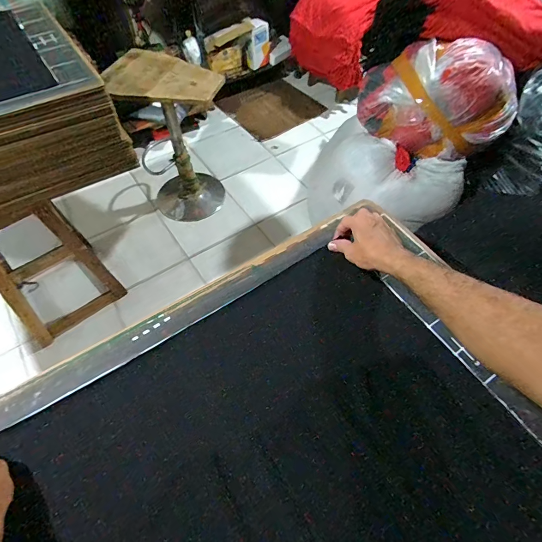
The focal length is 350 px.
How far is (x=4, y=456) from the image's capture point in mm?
405

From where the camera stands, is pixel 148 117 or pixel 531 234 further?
pixel 148 117

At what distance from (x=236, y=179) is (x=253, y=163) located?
15.2 centimetres

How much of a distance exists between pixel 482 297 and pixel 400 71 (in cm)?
110.1

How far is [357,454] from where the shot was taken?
0.482 metres

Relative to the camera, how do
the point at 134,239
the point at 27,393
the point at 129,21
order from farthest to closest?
the point at 129,21 > the point at 134,239 > the point at 27,393

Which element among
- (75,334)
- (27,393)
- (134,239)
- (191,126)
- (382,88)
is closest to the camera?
(27,393)

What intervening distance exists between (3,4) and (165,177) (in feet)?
3.224

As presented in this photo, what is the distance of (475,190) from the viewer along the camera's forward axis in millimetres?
1283

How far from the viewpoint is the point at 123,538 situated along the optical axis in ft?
1.279

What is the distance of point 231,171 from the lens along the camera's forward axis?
7.115 feet

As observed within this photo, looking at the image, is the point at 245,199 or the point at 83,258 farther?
the point at 245,199

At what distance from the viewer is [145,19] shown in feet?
6.307

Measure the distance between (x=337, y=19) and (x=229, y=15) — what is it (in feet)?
2.094

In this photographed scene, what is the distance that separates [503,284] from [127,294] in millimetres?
1574

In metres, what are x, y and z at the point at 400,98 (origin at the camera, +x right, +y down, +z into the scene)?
(0.423, -0.567, 1.136)

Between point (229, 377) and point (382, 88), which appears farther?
point (382, 88)

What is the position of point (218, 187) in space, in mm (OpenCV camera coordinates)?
(-302, -484, 2000)

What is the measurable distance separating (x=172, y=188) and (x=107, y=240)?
1.536ft

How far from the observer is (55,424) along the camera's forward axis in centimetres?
43.5

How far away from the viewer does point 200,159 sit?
2.125 meters

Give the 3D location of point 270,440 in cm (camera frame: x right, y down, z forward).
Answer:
(-0.1, 23.8, 48.7)

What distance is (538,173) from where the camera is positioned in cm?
119.6
